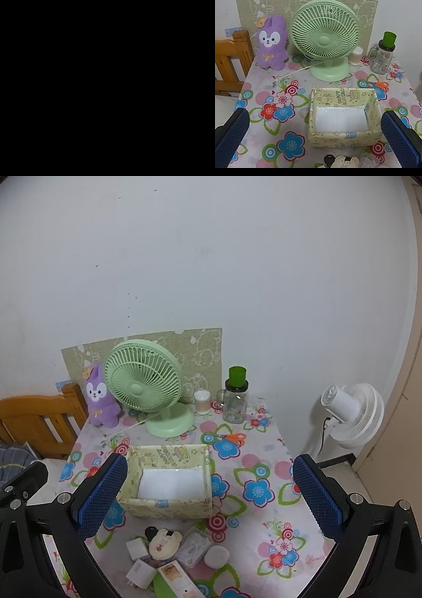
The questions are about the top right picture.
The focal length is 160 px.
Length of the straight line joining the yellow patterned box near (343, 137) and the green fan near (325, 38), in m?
0.276 m
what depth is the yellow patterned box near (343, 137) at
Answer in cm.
The depth is 37.3 cm.
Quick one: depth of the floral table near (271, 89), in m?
About 0.589 m from the camera.
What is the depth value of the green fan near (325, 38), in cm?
Maybe 44.1 cm.
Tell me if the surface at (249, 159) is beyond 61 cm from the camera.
Nope
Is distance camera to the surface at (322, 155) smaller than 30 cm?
Nope
